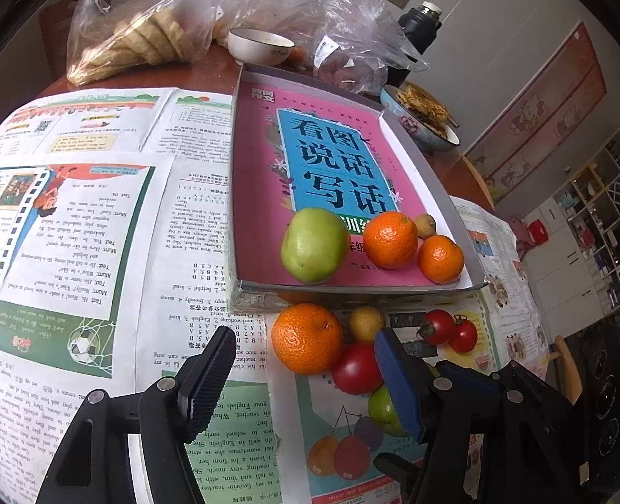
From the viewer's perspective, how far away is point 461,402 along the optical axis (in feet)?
0.20

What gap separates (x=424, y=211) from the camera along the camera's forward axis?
0.28 metres

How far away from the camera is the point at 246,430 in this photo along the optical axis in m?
0.11

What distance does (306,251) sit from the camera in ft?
0.44

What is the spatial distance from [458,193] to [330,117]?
25.7cm

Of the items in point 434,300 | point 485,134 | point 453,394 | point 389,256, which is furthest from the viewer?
point 485,134

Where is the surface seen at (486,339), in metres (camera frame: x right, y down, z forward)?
(0.194, 0.093, 0.227)

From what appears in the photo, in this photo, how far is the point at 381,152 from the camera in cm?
31.0

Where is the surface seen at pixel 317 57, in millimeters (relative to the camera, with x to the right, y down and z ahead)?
(14, -343, 367)

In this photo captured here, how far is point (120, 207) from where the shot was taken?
146 millimetres

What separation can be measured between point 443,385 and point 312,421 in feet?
0.29

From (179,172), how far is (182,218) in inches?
1.87

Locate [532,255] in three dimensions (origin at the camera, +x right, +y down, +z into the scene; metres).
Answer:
(2.490, 0.003, 2.143)

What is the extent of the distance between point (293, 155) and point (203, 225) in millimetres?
110

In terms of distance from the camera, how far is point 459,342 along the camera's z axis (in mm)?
185

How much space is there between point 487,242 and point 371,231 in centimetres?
28.4

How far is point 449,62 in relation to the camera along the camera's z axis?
3.033ft

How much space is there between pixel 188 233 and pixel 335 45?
0.40 metres

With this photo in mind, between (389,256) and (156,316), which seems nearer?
(156,316)

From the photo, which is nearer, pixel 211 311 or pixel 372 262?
pixel 211 311

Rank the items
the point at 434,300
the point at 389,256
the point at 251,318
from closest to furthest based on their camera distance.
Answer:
the point at 251,318, the point at 389,256, the point at 434,300

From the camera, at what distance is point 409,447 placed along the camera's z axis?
0.13 meters

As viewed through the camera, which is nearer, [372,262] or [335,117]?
[372,262]
